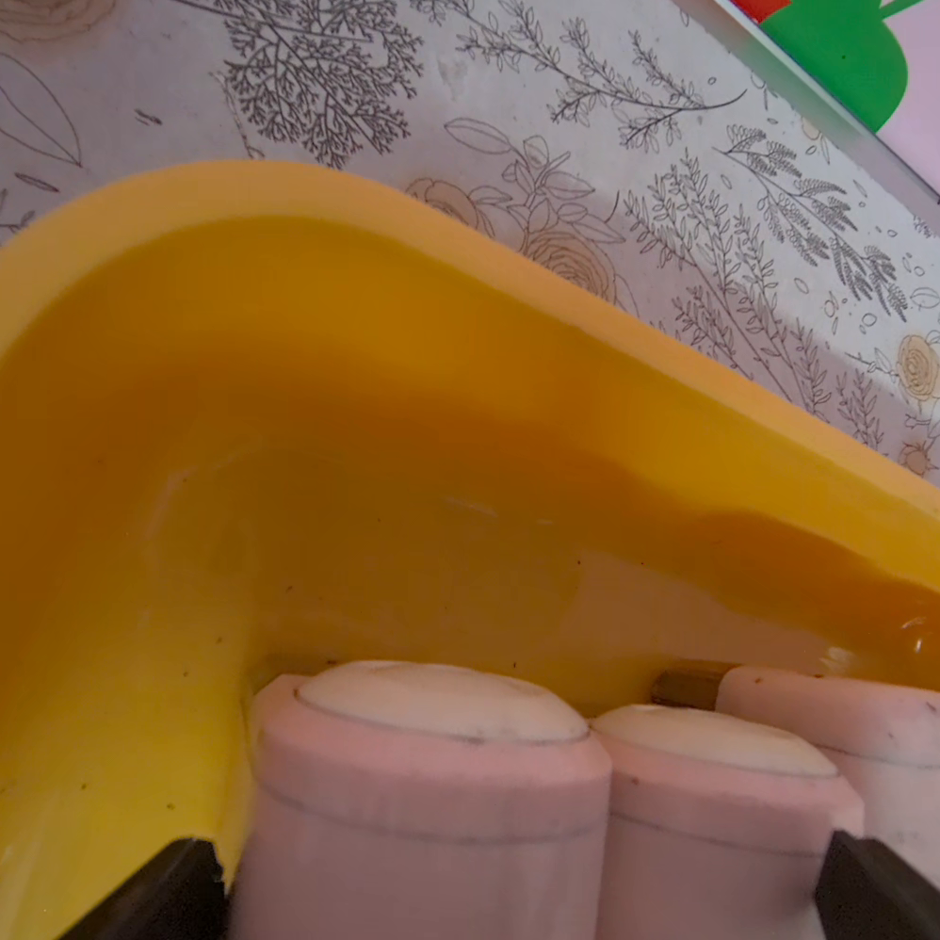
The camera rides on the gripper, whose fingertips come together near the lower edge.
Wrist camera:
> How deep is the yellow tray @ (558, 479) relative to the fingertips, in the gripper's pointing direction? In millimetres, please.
98 mm.
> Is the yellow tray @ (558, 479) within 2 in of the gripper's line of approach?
Yep.
